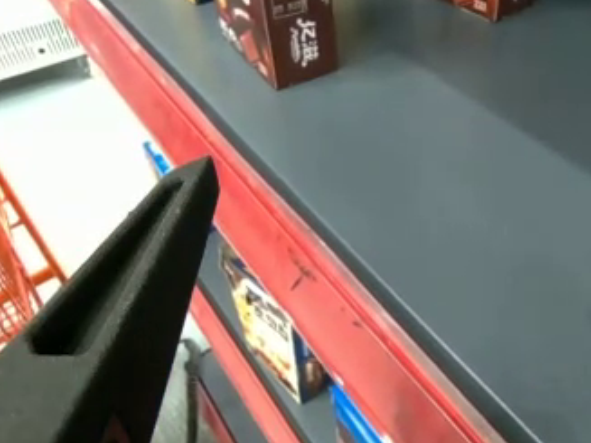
<question>In three-dimensional space, how far apart are point [564, 255] and point [93, 364] (millimetres)?</question>
<answer>239</answer>
<question>Find the depth of point [568, 207]. Answer in millimetres.</question>
<answer>283</answer>
<question>Distance of point [564, 255] from the lens (millimetres)?</question>
<answer>264</answer>
<question>How far is point [300, 53] from point [145, 310] (millimetres)?</question>
<answer>312</answer>
<question>Checking: how far is point [145, 310] from my camera right now (millimetres)?</question>
<answer>93</answer>
